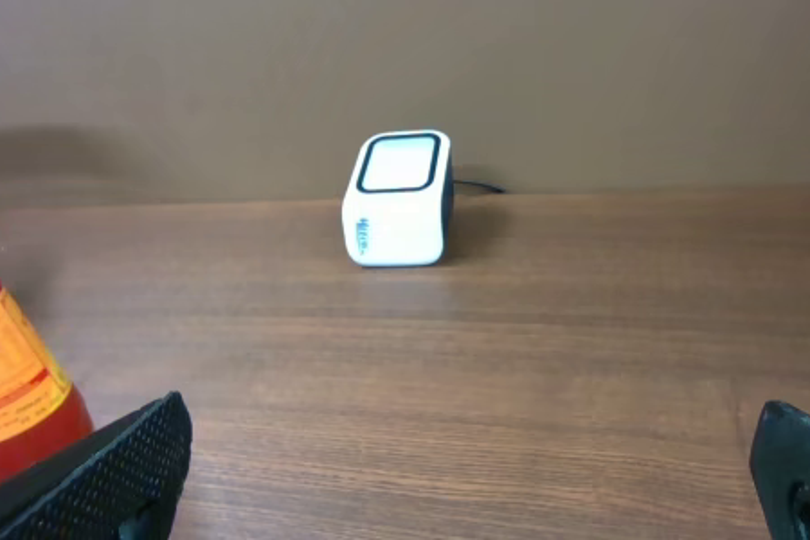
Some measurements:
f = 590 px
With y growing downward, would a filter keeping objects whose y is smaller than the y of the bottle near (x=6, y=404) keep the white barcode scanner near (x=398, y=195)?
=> Yes.
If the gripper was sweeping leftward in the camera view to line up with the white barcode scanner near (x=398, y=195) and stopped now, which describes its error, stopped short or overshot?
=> Stopped short.
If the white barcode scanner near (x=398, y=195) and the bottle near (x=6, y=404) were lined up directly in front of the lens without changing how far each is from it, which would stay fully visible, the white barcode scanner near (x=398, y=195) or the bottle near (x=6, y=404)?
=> The bottle.
